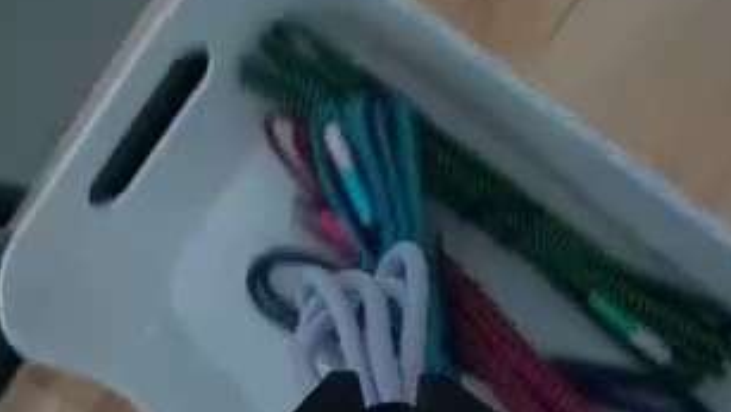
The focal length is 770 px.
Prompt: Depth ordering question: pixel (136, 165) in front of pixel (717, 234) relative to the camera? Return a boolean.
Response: false

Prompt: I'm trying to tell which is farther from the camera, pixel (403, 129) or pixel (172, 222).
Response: pixel (172, 222)

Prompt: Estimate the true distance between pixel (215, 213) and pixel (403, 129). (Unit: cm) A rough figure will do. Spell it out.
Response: nine centimetres

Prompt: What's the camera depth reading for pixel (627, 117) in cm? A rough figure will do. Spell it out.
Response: twenty-five centimetres

